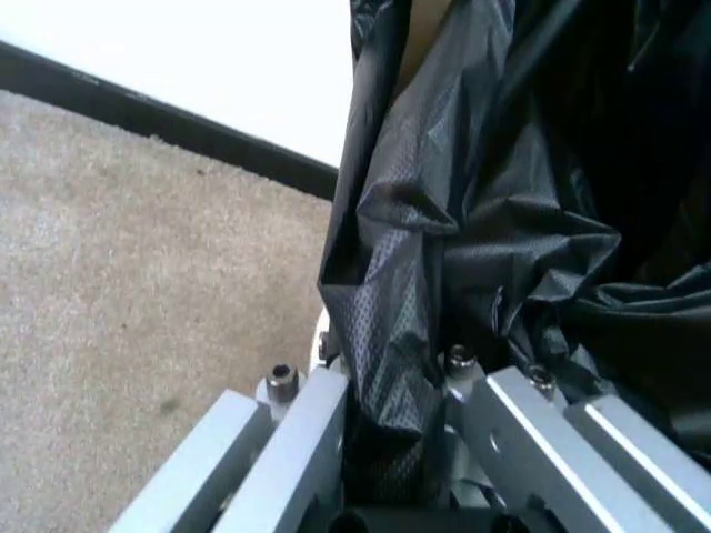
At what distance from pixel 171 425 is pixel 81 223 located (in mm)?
230

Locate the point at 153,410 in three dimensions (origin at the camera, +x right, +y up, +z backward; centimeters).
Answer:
(-21.3, -11.0, -38.1)

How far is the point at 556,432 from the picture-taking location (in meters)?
0.069

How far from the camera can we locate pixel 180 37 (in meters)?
0.466

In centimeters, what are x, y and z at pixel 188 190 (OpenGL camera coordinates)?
(-24.4, 9.0, -52.7)

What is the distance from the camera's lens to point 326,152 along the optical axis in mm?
578

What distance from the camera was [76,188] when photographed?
46.1cm

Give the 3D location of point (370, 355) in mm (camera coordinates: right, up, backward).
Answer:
(4, -15, -88)

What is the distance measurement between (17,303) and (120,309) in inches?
3.68

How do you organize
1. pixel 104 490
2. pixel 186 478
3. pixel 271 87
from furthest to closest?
pixel 271 87, pixel 104 490, pixel 186 478

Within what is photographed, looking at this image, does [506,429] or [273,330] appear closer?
[506,429]

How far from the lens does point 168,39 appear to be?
1.531ft

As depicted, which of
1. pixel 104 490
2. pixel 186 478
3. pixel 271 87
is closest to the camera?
pixel 186 478

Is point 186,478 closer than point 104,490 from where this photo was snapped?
Yes

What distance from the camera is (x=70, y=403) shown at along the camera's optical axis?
35.5 cm

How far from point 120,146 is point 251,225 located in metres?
0.205

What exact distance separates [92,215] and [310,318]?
29.5cm

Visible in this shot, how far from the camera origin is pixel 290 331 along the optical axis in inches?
19.22

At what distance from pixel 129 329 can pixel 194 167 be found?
22.3 cm

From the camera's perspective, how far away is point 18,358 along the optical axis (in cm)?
35.5

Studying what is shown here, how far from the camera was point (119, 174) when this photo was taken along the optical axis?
49.5cm

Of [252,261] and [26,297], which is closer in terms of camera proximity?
[26,297]

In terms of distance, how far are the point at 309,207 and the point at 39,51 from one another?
394 mm
